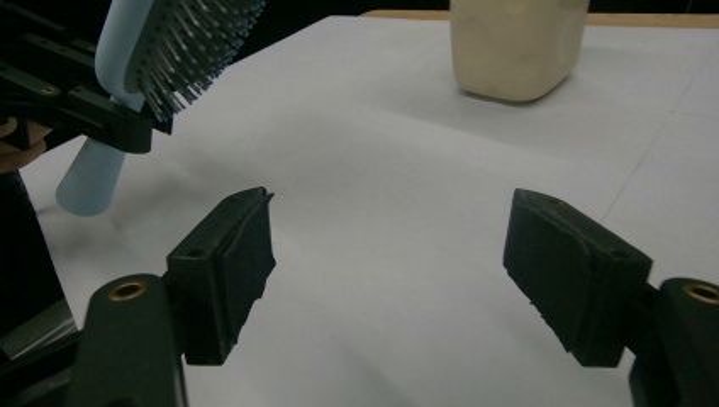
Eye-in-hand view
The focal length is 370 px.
camera distance: point x=674, y=182 less than point x=589, y=263? Reply YES or NO. NO
Which one is closer to the lens, point x=87, y=161 or point x=613, y=60, in this image? point x=87, y=161
Find a cream cup. Give the pixel, then the depth in m. x=518, y=46, 0.255 m
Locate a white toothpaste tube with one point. can't see any white toothpaste tube
